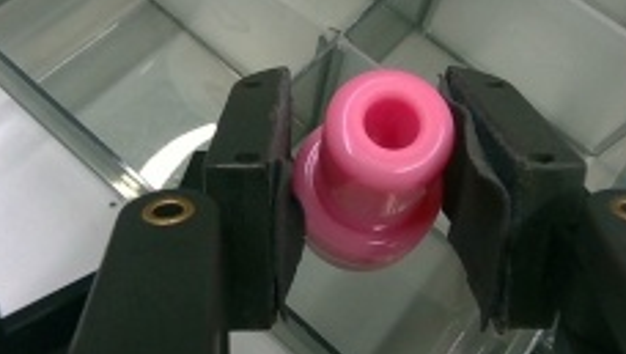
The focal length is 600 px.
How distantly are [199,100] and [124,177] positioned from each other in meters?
0.056

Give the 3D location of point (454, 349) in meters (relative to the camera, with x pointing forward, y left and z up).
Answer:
(0.141, -0.033, -0.040)

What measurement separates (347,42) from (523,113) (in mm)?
44

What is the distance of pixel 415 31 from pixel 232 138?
11.0 cm

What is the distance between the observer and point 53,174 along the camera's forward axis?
14.8cm

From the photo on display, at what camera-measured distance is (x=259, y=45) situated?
144mm

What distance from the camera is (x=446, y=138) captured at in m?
0.092

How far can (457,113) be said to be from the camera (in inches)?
3.83

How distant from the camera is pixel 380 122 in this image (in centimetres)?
9.7

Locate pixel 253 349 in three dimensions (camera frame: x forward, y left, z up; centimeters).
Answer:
(13.7, 1.3, -3.9)

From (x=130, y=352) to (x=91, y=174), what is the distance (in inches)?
4.11

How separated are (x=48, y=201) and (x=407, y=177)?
0.096 m

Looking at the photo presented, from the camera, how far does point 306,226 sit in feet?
0.342

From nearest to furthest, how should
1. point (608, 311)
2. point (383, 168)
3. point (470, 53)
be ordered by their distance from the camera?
point (608, 311) < point (383, 168) < point (470, 53)

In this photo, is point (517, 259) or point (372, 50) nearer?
point (517, 259)

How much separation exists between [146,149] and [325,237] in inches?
2.62

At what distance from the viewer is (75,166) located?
0.491 feet

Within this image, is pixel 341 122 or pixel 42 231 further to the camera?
pixel 42 231

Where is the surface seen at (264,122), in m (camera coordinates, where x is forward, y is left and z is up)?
(0.085, 0.007, 0.008)

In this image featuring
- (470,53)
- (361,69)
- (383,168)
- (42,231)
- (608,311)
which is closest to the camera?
(608,311)

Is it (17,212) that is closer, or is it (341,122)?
(341,122)

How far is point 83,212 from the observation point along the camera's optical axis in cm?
14.5

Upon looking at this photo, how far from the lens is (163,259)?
0.065m
